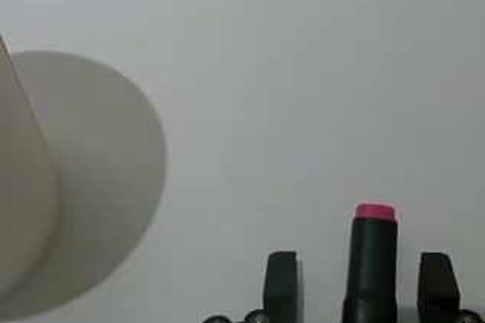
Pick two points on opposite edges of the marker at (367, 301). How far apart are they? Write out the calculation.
Physical size ≈ 1.5 cm
Edges: (344, 300), (396, 304)
Size in pixels = √((396 − 344)² + (304 − 300)²) = 52 px
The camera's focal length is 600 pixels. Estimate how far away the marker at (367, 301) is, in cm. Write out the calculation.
Distance = focal length × physical size ÷ size in pixels = 600 × 1.5 ÷ 52 = 17.3 cm
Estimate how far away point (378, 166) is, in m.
0.20
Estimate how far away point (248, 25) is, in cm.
22.5
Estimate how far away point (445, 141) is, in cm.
20.9
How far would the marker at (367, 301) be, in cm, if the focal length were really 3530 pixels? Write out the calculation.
Distance = focal length × physical size ÷ size in pixels = 3530 × 1.5 ÷ 52 = 101.8 cm
